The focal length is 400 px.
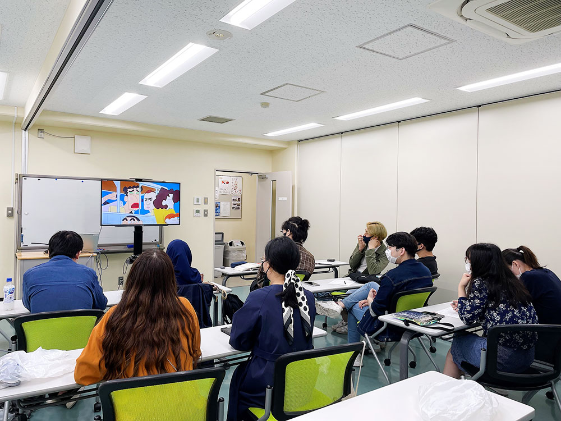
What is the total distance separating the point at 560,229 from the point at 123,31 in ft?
14.4

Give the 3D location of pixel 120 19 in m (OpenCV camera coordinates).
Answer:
(-1.08, -1.29, 2.68)

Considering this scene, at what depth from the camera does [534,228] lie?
4.21 meters

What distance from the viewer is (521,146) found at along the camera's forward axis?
4332 millimetres

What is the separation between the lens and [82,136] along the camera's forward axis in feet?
20.0

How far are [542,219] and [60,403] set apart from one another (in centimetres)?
447

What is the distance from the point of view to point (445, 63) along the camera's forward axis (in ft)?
11.1

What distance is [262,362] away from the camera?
1.92 metres

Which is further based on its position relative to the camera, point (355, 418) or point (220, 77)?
point (220, 77)

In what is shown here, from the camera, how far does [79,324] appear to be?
2270 millimetres

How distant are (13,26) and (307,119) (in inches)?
142

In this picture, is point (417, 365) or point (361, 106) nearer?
point (417, 365)

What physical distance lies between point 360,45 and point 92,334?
8.62 ft

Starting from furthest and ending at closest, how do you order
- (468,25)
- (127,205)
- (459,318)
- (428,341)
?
1. (127,205)
2. (428,341)
3. (459,318)
4. (468,25)

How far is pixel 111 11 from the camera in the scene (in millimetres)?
2570

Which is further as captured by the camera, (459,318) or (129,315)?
(459,318)

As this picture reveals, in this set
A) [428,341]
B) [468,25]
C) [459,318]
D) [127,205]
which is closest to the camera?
[468,25]

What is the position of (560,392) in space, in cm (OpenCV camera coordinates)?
(230, 149, 327)

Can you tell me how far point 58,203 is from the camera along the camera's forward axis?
18.6 ft

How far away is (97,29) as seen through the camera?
2.83 meters

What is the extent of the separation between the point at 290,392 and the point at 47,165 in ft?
18.4

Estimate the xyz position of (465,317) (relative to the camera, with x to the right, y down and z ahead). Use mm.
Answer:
(1203, 694, 2584)

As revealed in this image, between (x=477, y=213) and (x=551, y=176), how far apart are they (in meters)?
0.86
